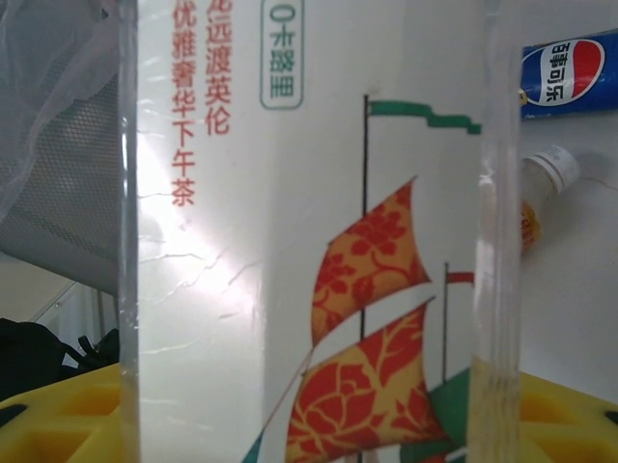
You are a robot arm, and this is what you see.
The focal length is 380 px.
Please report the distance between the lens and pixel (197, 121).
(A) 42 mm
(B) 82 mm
A
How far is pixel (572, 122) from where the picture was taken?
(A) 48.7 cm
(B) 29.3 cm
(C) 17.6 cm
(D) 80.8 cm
B
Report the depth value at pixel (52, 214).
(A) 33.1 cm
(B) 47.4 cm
A
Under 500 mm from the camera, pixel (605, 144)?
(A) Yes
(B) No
A
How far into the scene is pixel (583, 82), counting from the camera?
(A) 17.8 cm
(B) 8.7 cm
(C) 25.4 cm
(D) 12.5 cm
C
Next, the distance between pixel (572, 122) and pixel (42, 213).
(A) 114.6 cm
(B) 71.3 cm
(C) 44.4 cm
C
